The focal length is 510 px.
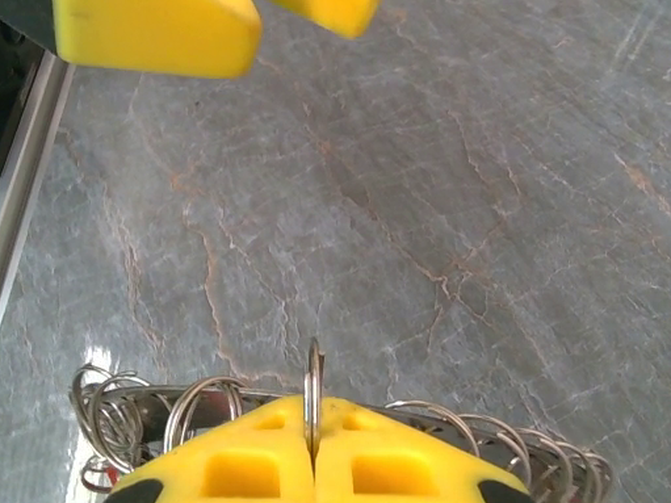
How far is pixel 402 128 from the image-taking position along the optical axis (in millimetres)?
364

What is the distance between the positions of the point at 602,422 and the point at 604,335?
0.048 metres

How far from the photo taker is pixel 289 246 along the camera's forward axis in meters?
0.303

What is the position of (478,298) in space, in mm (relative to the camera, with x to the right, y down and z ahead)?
(79, 26, 287)

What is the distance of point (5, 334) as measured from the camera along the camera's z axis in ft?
0.867

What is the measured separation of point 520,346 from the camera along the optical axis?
10.70 inches

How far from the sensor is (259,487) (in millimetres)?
73

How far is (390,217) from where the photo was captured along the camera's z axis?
0.318m

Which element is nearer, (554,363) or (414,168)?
(554,363)

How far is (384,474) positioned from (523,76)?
0.396 meters

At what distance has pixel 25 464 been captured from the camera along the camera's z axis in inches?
9.05

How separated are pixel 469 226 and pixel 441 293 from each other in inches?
2.07

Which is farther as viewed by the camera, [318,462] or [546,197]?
[546,197]

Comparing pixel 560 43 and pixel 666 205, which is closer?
pixel 666 205

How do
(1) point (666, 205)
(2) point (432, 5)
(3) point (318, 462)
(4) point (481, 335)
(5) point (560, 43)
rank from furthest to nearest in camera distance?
(2) point (432, 5), (5) point (560, 43), (1) point (666, 205), (4) point (481, 335), (3) point (318, 462)

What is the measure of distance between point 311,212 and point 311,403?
24.0 centimetres

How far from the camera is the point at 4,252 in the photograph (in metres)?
0.296

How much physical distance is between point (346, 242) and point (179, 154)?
0.133 m

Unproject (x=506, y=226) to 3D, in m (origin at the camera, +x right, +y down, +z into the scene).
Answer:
(0.104, -0.015, 0.316)

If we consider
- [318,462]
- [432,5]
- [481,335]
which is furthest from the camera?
[432,5]

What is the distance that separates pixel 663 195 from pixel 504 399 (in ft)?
0.616

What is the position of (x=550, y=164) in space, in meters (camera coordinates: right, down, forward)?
(0.145, -0.059, 0.348)

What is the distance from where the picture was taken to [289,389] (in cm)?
25.4
